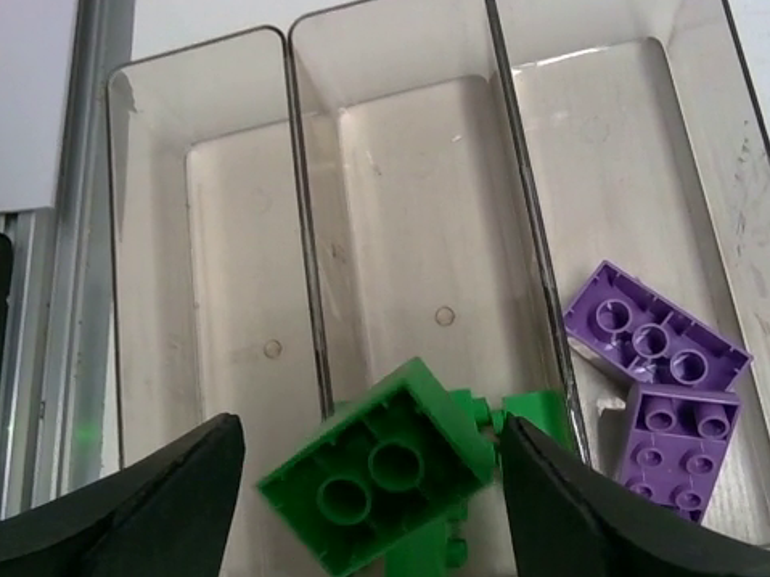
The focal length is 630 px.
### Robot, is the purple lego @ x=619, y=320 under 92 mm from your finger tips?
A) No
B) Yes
A

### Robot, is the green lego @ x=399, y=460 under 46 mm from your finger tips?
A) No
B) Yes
B

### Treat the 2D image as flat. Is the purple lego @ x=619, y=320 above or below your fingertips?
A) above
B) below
A

